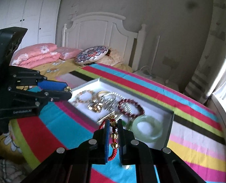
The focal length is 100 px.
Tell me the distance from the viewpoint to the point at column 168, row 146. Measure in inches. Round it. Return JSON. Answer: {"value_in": 8}
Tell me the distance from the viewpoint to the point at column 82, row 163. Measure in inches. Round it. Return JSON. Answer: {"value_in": 2}
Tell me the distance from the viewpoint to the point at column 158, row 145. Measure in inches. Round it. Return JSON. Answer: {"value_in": 8}
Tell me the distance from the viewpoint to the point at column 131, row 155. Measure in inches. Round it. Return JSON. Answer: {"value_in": 3}
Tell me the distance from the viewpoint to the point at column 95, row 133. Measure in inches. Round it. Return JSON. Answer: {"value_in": 4}
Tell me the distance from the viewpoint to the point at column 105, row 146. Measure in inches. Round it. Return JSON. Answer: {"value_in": 3}
